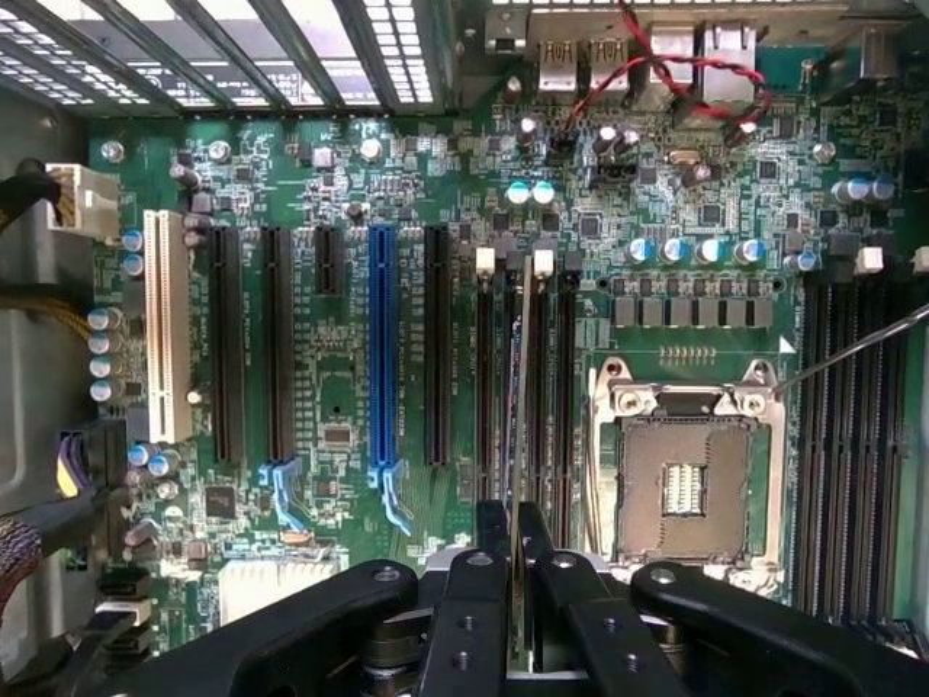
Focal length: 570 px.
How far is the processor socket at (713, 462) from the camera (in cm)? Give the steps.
True size ~ 7.6 cm
Endpoints: (590, 459), (785, 464)
Size in pixels = sqrt((785 - 590)**2 + (464 - 459)**2) = 195 px
Distance from the camera = focal length * true size / size in pixels = 570 * 7.6 / 195 = 22.2 cm
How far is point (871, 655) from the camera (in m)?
0.079
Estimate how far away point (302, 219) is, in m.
0.220
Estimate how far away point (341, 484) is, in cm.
22.6
